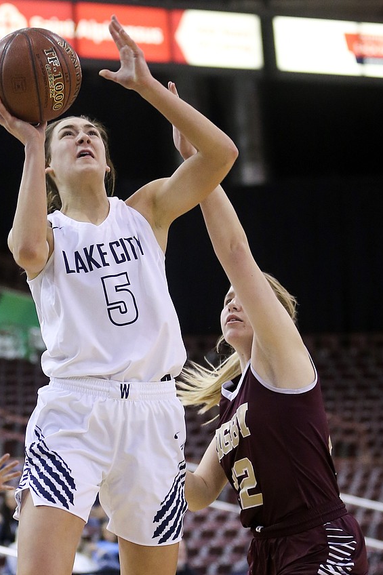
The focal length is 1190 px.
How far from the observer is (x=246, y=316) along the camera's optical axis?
11.6 ft

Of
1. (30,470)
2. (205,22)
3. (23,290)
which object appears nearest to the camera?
(30,470)

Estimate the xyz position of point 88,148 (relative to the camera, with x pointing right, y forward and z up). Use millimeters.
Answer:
(-304, 3529, 406)

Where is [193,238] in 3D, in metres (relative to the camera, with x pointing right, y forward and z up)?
(0.04, 22.56, 0.92)

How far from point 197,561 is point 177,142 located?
9863 mm

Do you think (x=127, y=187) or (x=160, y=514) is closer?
(x=160, y=514)

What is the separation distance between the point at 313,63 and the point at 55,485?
16.6m

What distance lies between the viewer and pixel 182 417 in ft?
11.4

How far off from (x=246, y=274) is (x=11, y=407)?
13848mm

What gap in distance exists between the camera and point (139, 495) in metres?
3.24

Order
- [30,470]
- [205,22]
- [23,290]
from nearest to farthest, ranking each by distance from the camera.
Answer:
[30,470], [205,22], [23,290]

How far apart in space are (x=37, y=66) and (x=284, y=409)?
3.94ft

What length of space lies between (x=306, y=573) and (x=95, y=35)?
15.1 metres

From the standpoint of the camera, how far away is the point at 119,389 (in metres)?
3.27

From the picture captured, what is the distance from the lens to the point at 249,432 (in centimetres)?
337

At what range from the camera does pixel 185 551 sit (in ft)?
42.1

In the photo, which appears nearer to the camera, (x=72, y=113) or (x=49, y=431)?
(x=49, y=431)

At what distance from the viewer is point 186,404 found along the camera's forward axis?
3.91 m

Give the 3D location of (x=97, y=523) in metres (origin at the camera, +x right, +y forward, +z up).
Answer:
(-0.95, 11.94, -2.40)

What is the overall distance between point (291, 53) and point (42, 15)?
4.10m

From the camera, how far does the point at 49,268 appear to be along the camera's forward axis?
3365 millimetres

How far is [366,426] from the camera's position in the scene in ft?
61.4

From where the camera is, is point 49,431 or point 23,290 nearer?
point 49,431
